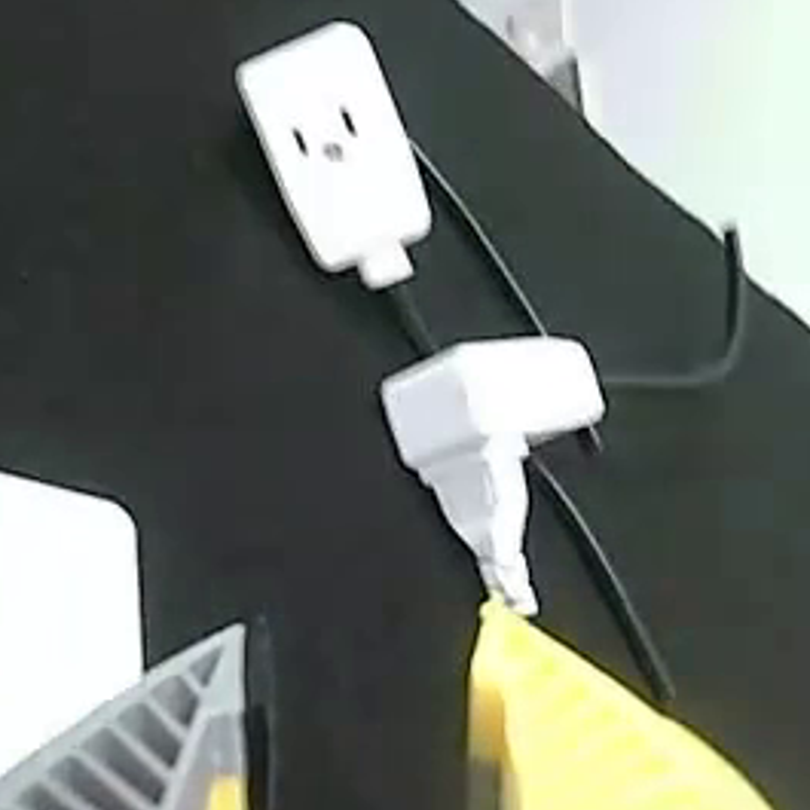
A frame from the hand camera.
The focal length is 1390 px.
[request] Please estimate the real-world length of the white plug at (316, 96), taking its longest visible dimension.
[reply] 2 inches
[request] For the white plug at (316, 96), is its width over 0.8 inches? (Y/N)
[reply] Y
